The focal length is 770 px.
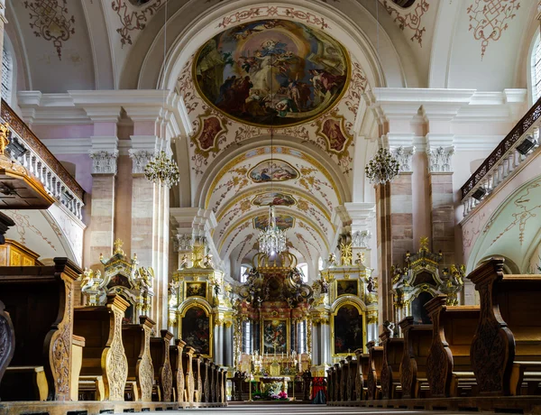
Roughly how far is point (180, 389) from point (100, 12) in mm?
9381

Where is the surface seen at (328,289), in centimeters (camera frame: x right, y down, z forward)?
(191, 267, 2516)

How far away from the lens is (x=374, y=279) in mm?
24094

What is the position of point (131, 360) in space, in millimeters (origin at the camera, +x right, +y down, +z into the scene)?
(-1713, 1879, 9438)

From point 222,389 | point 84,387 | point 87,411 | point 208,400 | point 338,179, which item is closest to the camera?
point 87,411

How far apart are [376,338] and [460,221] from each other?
780 centimetres

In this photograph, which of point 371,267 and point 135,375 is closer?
point 135,375

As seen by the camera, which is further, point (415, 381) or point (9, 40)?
point (9, 40)

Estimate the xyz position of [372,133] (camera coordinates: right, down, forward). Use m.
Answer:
(2.57, -1.87, 19.30)

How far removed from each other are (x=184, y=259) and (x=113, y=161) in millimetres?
7988

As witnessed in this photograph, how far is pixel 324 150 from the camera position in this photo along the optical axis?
24875 millimetres

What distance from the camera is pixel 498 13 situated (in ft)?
55.0

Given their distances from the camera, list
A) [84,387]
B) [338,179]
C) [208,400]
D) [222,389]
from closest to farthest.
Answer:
1. [84,387]
2. [208,400]
3. [222,389]
4. [338,179]

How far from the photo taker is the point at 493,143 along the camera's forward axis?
17.6 m

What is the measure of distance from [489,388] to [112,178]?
40.8ft

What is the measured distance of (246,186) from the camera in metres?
28.8

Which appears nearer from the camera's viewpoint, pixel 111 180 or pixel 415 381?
pixel 415 381

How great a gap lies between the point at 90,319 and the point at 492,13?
476 inches

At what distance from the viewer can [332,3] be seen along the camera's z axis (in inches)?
721

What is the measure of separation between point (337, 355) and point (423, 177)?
30.2 ft

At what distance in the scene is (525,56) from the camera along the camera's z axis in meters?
17.1

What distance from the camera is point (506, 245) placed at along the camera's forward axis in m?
17.2

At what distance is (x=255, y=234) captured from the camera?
119 feet
